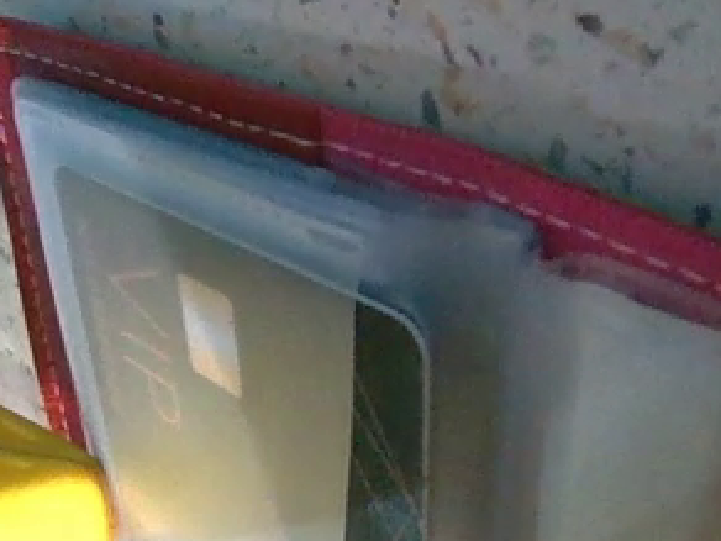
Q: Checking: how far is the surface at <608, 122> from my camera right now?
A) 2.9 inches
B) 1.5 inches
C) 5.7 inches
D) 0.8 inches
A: A)
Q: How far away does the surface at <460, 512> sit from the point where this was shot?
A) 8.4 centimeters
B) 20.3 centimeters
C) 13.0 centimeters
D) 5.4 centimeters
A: A)
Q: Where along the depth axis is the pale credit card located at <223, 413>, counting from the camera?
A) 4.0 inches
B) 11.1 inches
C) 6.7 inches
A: A)
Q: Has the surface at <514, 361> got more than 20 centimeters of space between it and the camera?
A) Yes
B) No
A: B)
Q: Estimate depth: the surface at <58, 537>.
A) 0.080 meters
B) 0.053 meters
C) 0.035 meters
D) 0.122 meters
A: D)
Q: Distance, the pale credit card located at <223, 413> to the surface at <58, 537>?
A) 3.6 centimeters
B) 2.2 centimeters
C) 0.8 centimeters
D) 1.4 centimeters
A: A)
